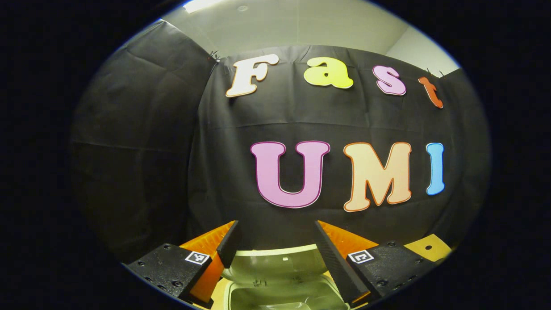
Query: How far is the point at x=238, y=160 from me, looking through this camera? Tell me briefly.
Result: About 603 mm.
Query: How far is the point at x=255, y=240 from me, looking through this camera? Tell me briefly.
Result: About 613 mm.
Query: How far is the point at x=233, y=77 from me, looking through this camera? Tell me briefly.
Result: About 639 mm.
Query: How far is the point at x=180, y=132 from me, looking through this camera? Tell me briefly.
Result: About 528 mm.
